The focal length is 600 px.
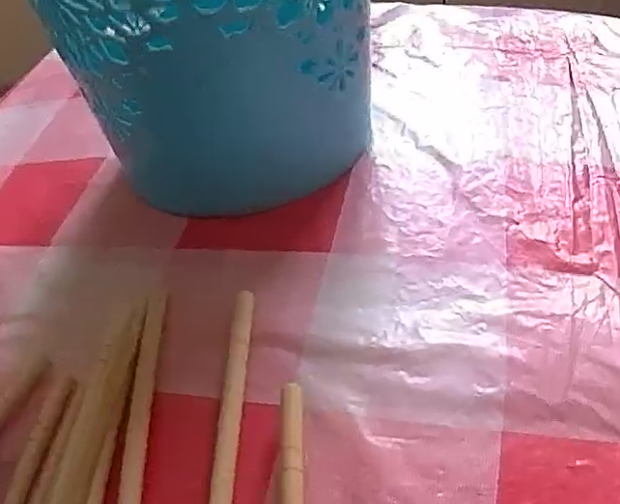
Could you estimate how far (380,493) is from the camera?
129 millimetres

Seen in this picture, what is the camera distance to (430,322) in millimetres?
163

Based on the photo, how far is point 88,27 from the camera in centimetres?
15.6

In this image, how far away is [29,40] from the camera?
46.47 inches

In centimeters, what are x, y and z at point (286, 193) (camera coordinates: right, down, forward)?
(-0.8, -2.0, 20.6)

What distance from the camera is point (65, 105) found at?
29.9cm

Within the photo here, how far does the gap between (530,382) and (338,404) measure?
0.051 m

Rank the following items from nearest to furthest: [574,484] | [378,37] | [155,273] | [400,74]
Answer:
[574,484], [155,273], [400,74], [378,37]

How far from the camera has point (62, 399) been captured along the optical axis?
0.163 meters

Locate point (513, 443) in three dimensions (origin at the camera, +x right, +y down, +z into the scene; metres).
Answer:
(0.050, 0.045, 0.133)

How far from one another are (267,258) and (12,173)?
15.4cm

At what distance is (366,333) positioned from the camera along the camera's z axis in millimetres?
164

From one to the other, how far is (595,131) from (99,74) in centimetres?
18.0

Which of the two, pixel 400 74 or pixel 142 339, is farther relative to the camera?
pixel 400 74

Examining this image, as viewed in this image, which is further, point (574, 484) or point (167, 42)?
point (167, 42)

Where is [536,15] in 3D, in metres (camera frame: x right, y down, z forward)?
(0.121, -0.136, 0.293)

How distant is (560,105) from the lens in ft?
0.755

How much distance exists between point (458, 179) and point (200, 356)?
0.107 m

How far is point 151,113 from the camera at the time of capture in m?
0.179

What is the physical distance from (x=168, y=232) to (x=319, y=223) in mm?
54

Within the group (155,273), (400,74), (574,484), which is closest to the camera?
(574,484)

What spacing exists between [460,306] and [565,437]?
49 mm
